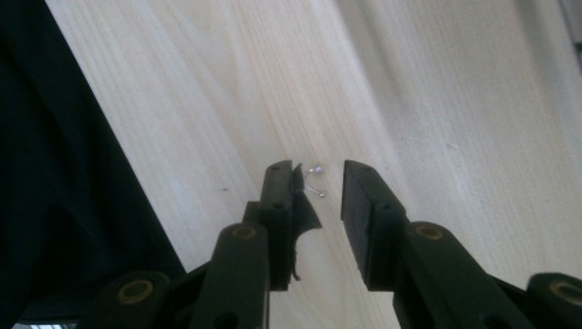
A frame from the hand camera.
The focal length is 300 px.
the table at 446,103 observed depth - 5.3 in
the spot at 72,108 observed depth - 8.4 in
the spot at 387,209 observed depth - 2.9 in
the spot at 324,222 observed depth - 5.7 in
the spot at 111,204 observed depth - 9.1 in
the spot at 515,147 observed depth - 5.4 in
